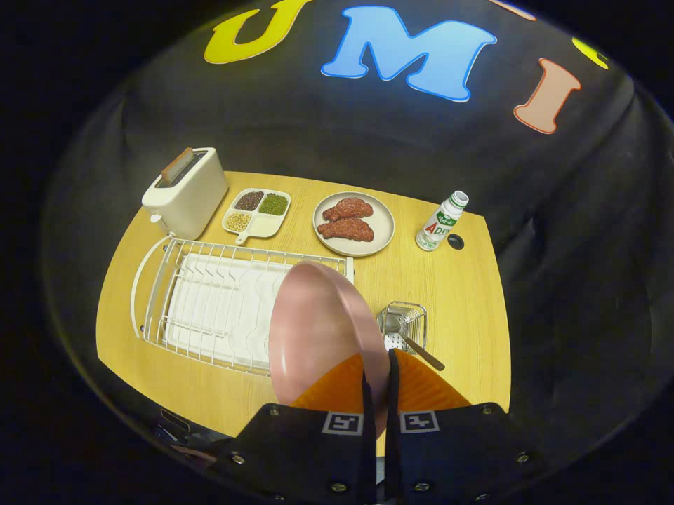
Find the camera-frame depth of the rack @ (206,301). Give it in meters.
0.422 meters
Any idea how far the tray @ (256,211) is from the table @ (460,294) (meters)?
0.559 meters
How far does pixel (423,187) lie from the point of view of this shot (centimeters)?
62.8 centimeters
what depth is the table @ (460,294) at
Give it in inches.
19.0 inches
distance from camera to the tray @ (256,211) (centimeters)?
55.9 centimeters
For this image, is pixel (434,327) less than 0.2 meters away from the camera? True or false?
False
